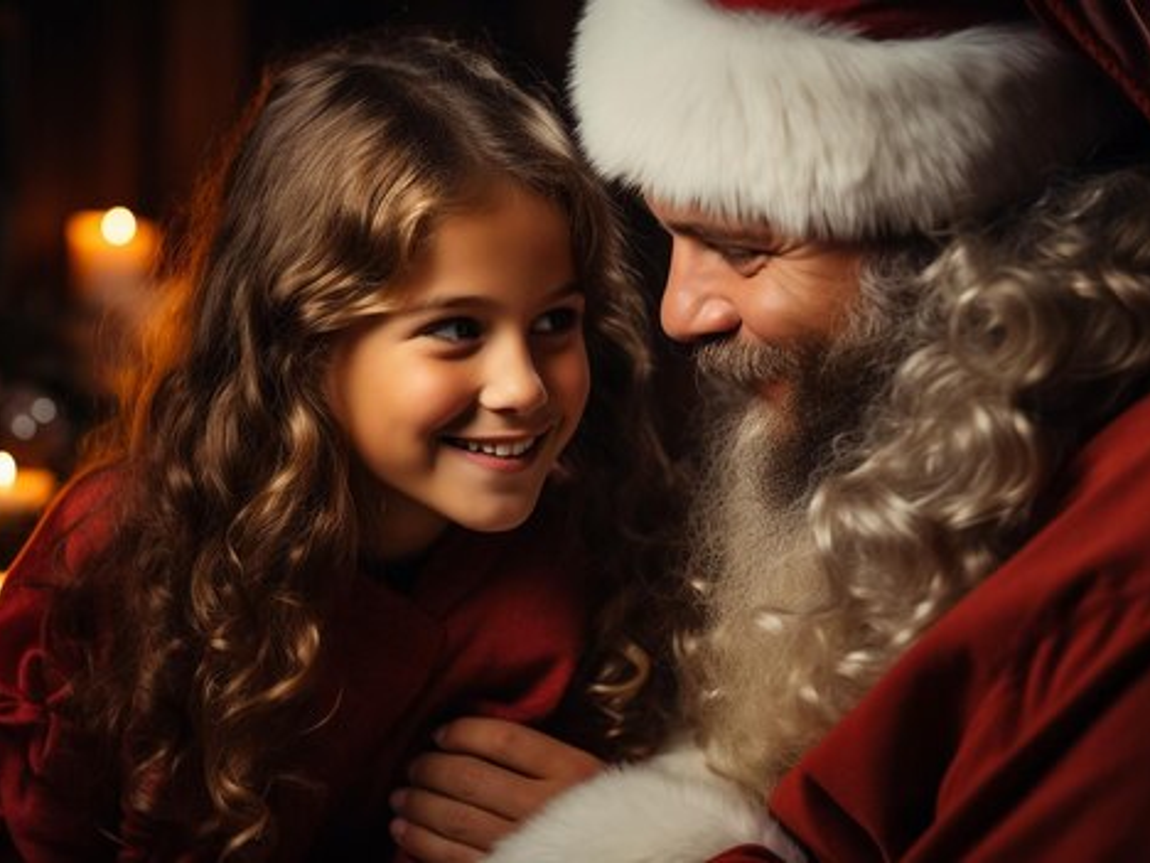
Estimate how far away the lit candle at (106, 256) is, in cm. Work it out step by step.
Opposite edges: (111, 207), (111, 306)
Actual size: about 19.6 cm
Apparent size = 306 - 207 = 99 px
Focal length: about 1830 px
Depth = focal length * actual size / apparent size = 1830 * 19.6 / 99 = 362.3 cm
